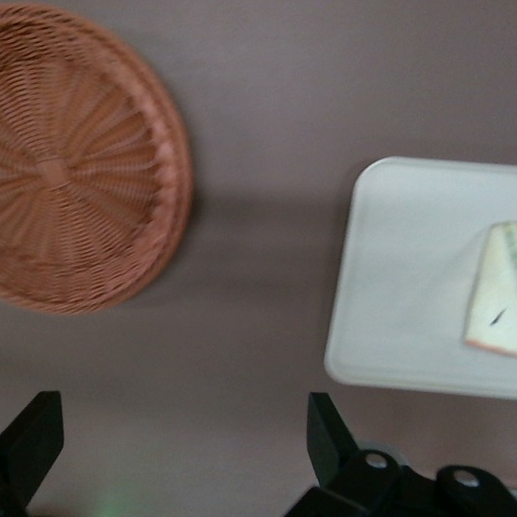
What lateral correction lines the TCP up with the tray at (x=401, y=281)?
Answer:
Looks like 8.6 in right.
Do we move right or left to line up with the basket at (x=43, y=153)?
Answer:
Pretty sure it's left.
For this image, determine the depth of the basket at (x=43, y=153).
Answer:
Close to 17.2 in.
how much further does the gripper need to advance to be level with the tray at (x=401, y=281)
Answer:
About 12.0 in along the axis.
